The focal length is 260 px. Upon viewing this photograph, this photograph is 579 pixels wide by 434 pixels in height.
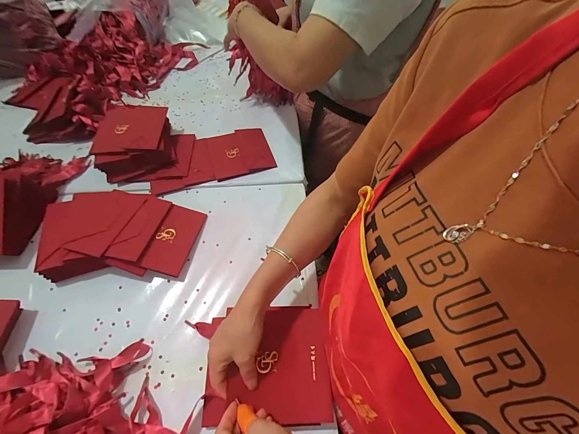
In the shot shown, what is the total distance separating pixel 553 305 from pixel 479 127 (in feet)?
0.34

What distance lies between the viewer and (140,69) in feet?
2.52

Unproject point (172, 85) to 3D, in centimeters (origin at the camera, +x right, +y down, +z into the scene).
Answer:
(-34.8, -39.1, 78.3)

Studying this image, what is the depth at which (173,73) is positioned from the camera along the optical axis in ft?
2.65

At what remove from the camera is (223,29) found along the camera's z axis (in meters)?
0.96

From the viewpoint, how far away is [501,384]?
125 mm

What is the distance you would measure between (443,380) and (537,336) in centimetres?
5.1

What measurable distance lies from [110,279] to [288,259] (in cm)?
35.2

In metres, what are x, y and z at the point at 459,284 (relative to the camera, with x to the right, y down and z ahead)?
(0.097, 0.039, 0.151)

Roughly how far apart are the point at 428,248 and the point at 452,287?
2.6 centimetres

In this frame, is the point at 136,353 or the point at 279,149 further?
the point at 279,149

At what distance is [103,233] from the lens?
455 mm

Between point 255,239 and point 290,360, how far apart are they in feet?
0.74

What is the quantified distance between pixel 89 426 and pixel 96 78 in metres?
0.81

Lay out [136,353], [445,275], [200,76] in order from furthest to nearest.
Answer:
[200,76], [136,353], [445,275]

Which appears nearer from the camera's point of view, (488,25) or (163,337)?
(488,25)

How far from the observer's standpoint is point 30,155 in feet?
2.03

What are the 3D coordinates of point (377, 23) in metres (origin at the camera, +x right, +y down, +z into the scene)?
(0.144, -0.319, 0.434)

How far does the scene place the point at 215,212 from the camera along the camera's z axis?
54.9 cm

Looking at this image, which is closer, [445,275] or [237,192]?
[445,275]

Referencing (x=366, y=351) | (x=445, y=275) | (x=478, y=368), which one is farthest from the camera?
(x=366, y=351)

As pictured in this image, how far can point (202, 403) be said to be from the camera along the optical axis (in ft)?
1.22

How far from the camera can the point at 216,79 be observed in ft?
2.63
